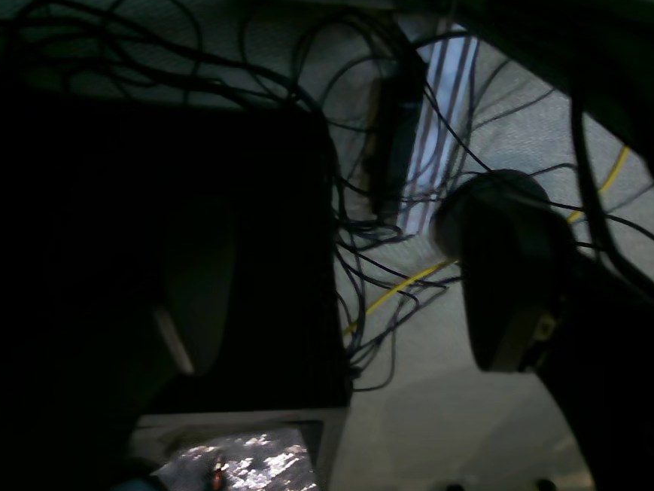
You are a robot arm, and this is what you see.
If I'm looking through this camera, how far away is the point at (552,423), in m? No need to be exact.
1.21 m
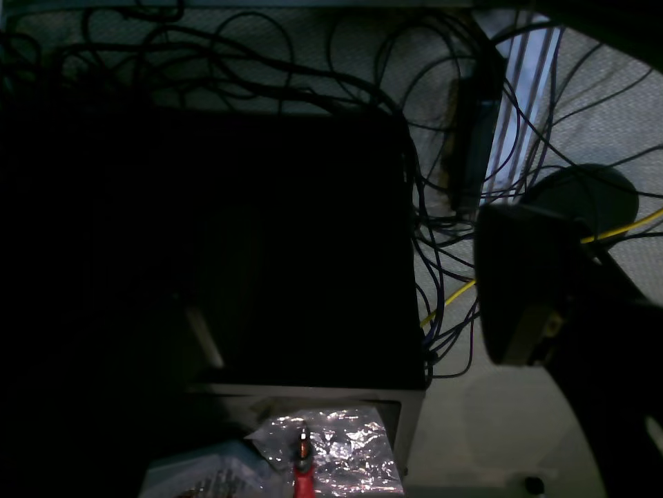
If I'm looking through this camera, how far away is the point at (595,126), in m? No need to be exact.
0.62 m
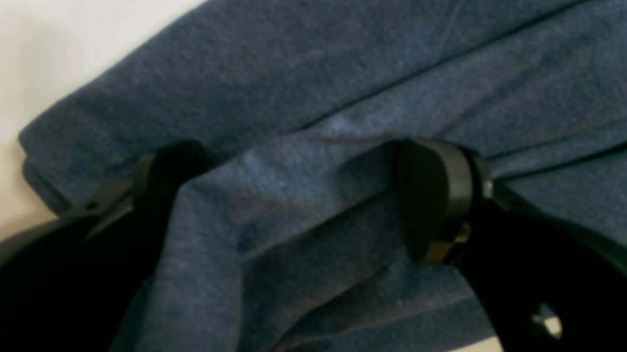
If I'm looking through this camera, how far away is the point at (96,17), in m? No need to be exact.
0.11 m
